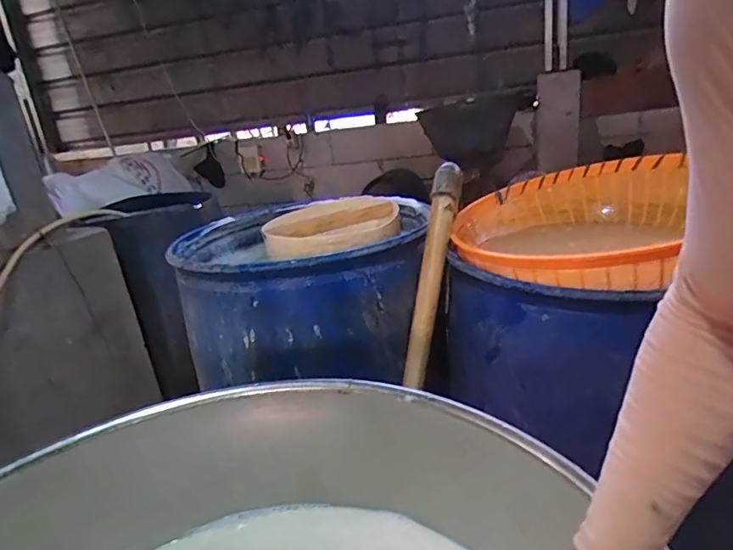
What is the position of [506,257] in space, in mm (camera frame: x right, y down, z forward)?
(225, -28, 806)

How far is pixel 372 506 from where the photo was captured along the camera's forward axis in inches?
30.25

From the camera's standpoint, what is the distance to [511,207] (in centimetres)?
118.8

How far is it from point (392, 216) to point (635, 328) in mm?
503

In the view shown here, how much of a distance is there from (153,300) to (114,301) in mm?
178

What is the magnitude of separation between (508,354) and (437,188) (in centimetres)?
33.5

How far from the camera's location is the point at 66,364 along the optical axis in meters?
1.606

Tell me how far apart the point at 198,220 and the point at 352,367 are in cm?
162.5

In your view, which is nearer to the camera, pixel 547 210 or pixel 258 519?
pixel 258 519

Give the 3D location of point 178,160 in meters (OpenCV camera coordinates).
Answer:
(-1.012, -0.614, 2.710)

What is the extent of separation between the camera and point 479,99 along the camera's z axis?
92.12 inches

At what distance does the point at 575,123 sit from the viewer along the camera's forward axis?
251.7 cm

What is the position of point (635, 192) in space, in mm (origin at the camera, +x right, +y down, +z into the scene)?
(604, -186, 1133)

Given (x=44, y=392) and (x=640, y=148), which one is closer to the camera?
(x=44, y=392)

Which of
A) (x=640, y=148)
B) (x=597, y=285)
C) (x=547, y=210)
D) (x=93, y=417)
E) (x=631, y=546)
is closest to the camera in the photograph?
(x=631, y=546)

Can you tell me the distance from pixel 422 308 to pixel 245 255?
54.6 centimetres

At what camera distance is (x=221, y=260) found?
1248mm

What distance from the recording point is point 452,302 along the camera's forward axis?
3.029 ft

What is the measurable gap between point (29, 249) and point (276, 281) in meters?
1.008

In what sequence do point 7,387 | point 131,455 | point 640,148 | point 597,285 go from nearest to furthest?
1. point 131,455
2. point 597,285
3. point 7,387
4. point 640,148

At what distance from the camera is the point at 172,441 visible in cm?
69.8

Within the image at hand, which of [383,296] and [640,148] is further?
[640,148]

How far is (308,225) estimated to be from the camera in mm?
1027
